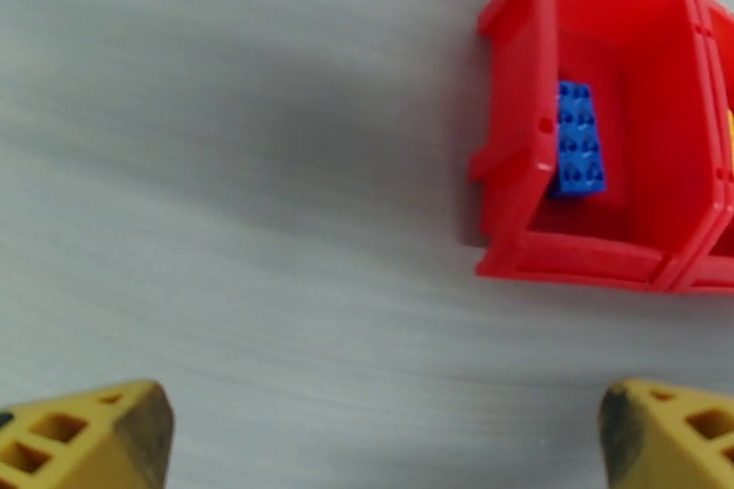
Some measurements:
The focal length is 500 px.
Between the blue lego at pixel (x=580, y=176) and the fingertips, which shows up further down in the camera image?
the fingertips
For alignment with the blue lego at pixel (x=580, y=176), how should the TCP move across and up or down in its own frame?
0.109 m right / 0.028 m down
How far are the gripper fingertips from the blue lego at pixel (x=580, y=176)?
~0.198 m
